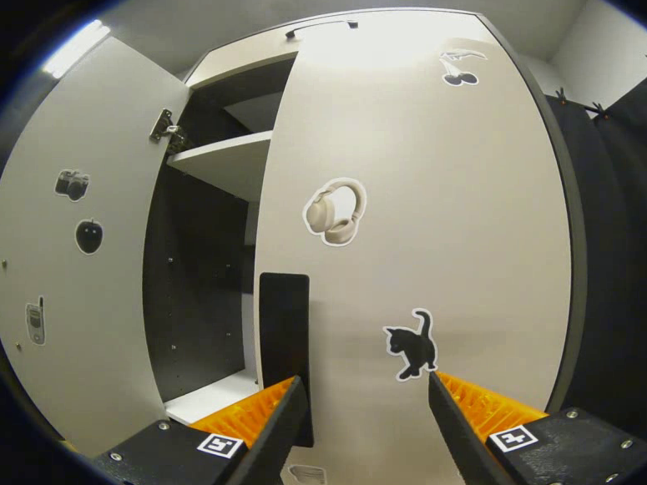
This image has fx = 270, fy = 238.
- Work out how far the surface at [326, 401] is from the camera's viewpoint.
- 0.171 m
- Work out how far the surface at [336, 220] is from the camera's viewpoint.
- 0.190 m
- Work out how far the surface at [179, 280] is from the camera's viewpoint.
- 0.388 m
- Work out how far the surface at [351, 386] is from the camera's viewpoint.
- 0.169 m
